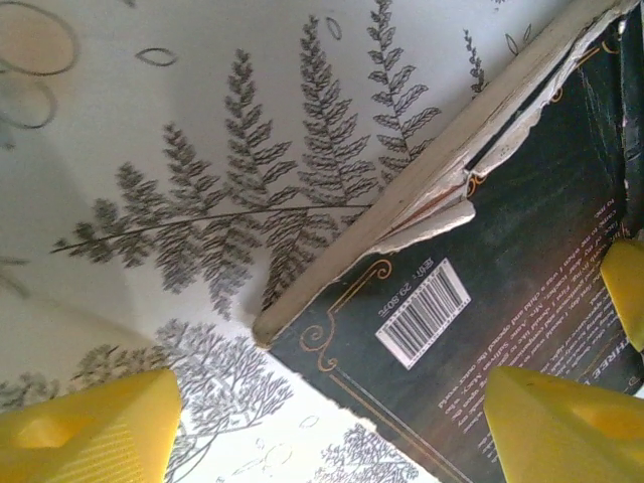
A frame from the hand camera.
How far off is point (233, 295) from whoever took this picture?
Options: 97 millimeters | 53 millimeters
97 millimeters
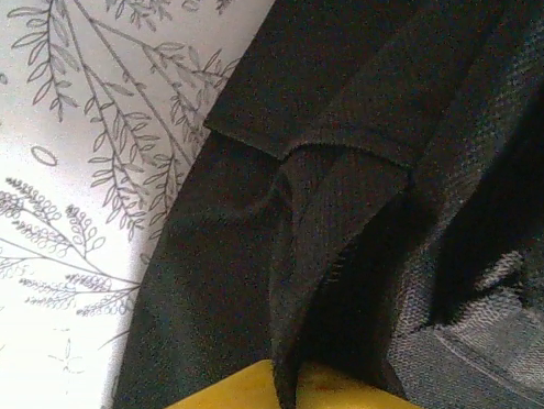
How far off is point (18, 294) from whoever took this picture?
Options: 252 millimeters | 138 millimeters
138 millimeters
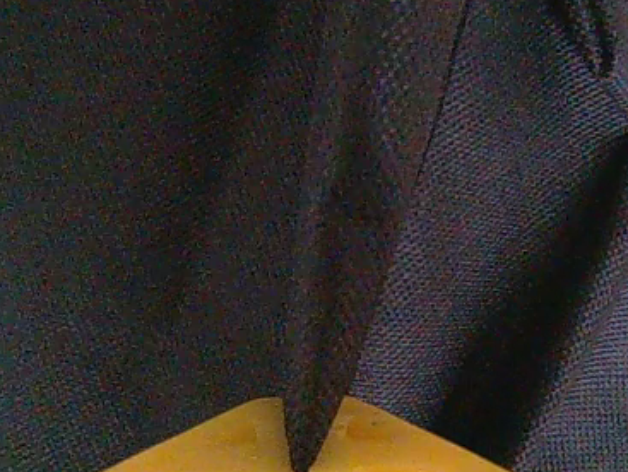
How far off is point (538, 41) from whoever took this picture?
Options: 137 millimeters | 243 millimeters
137 millimeters
